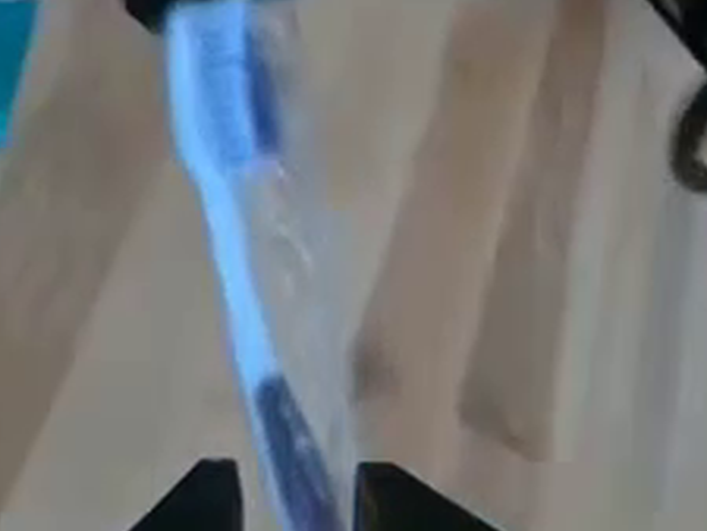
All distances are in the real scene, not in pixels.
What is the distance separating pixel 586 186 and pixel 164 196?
0.19 m

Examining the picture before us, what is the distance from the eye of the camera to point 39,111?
341 millimetres

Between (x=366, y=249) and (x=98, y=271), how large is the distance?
102mm

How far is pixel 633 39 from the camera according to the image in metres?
0.50

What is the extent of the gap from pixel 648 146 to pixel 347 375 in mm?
198

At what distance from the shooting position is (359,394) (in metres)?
0.35

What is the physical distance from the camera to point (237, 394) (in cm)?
33.2

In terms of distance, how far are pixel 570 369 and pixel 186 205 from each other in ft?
0.52

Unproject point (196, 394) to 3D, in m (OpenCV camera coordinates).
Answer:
(-0.051, 0.042, 0.325)

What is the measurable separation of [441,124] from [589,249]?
7.9 centimetres

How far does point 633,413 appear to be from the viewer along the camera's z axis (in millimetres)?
408

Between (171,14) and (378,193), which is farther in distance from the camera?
(378,193)

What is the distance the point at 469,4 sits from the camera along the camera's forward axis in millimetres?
460

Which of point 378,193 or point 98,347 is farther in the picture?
point 378,193

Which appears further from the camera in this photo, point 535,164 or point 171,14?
point 535,164

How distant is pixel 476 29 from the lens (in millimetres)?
455

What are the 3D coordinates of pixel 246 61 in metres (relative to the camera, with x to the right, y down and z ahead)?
(-0.018, -0.034, 0.171)

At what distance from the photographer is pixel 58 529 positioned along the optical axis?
28.7 centimetres

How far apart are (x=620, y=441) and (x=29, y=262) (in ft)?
0.75

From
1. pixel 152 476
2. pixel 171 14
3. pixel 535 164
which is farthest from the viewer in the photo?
pixel 535 164

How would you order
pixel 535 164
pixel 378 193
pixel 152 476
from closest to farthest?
pixel 152 476, pixel 378 193, pixel 535 164

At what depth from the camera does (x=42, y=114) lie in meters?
0.34

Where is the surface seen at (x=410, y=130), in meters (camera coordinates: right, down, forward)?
(0.020, -0.053, 0.414)
